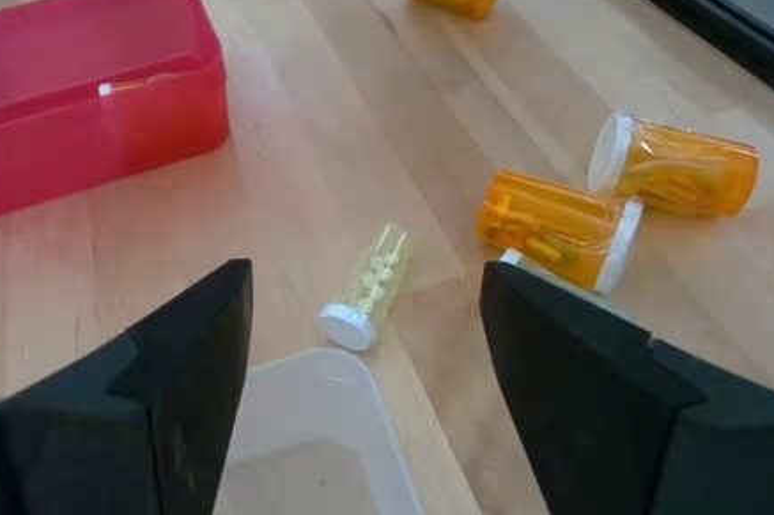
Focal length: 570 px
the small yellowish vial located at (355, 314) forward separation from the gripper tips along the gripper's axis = 12.7 centimetres
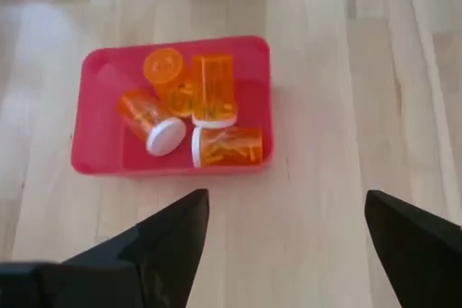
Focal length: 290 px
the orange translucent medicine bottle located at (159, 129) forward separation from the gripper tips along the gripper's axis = 17.0 centimetres
